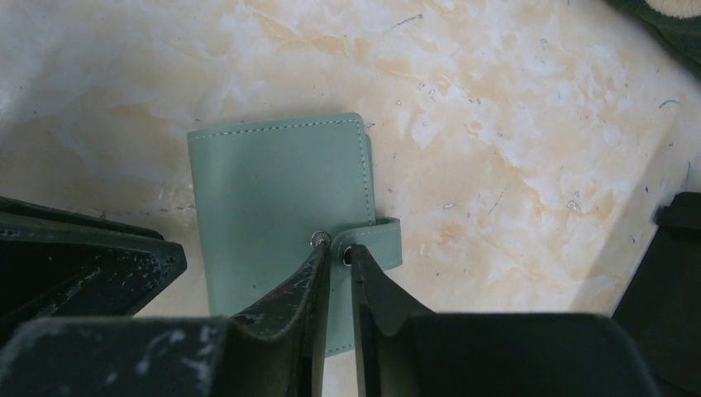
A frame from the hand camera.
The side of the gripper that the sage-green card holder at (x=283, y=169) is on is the left.
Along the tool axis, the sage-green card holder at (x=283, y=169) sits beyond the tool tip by 2.2 centimeters.
